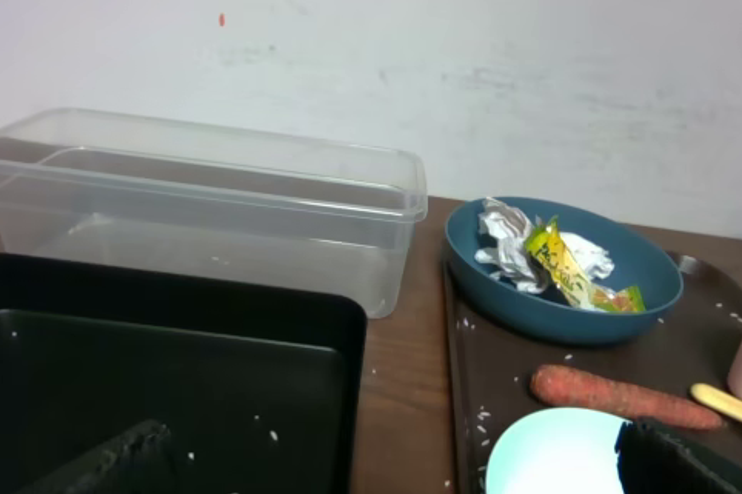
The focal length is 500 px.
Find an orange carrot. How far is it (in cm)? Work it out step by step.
Pixel: (567, 385)
Opposite edges: (531, 381), (716, 413)
Apparent size = √((716 - 531)² + (413 - 381)²) = 188 px
Actual size ≈ 12.7 cm
Depth = focal length × actual size / apparent size = 500 × 12.7 / 188 = 33.8 cm
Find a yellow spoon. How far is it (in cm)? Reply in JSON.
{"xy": [724, 403], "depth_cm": 34.4}
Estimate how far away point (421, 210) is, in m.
0.343
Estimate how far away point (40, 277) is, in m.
0.335
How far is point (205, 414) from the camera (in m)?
0.292
